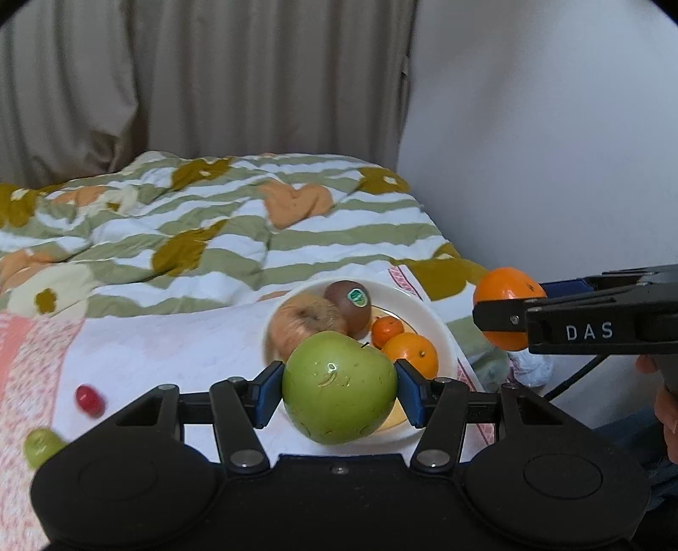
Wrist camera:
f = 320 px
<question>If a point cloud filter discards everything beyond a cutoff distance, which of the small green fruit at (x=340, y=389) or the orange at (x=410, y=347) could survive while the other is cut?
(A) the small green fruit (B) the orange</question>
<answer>(A) the small green fruit</answer>
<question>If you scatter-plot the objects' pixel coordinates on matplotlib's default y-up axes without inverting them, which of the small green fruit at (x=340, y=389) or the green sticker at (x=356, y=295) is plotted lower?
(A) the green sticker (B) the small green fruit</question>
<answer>(A) the green sticker</answer>
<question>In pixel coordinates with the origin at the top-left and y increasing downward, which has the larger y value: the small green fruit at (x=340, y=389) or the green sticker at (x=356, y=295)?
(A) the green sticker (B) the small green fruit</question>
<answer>(B) the small green fruit</answer>
